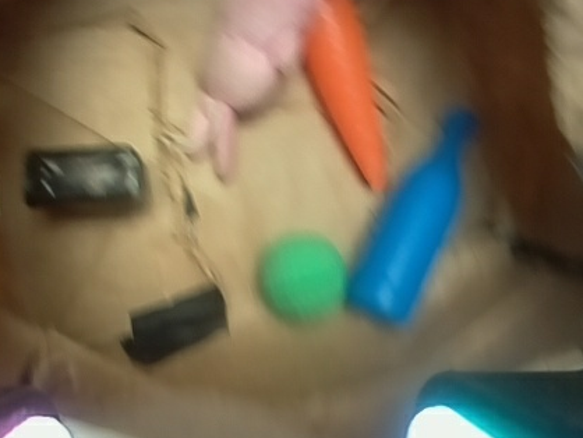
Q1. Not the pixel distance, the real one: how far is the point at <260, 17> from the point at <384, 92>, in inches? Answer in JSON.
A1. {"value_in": 3}

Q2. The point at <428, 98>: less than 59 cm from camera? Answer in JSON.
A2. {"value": true}

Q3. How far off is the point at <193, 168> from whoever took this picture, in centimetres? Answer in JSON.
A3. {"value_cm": 22}

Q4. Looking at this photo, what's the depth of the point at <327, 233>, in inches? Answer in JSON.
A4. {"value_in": 9}

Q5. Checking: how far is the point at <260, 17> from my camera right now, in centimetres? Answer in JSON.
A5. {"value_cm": 18}

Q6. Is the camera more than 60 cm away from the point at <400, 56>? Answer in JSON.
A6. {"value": false}

